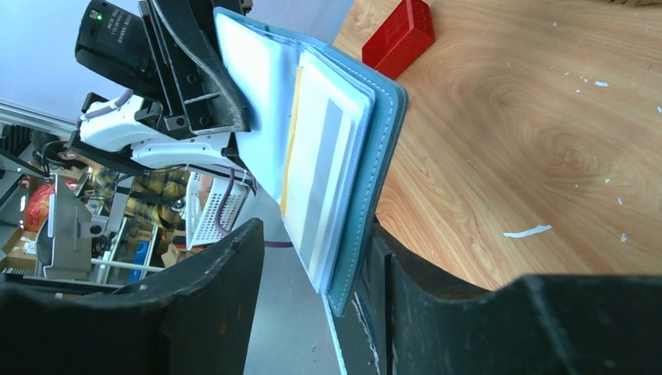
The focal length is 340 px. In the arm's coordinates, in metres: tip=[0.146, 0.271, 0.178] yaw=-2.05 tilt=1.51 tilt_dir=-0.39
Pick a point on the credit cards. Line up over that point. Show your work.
Credit cards: pixel (322, 160)
Where the gripper would land: (314, 226)
Gap right in the image ≈ 0.026 m
Gap up in the image ≈ 0.015 m
Image right, in the arm's axes = (cos(yaw), sin(yaw)) = (cos(-2.05), sin(-2.05)) = (-0.461, -0.887)
Image up, in the arm's axes = (-sin(yaw), cos(yaw)) = (0.887, -0.461)
Move = gap right × image right + gap up × image up = 0.026 × (-0.461, -0.887) + 0.015 × (0.887, -0.461) = (0.001, -0.030) m
Goal = tip + move = (0.146, 0.271) + (0.001, -0.030) = (0.147, 0.241) m
Distance to move = √(0.001² + (-0.030)²) = 0.030 m
Lined up already (within 0.02 m)? 0.030 ≥ 0.02, so no
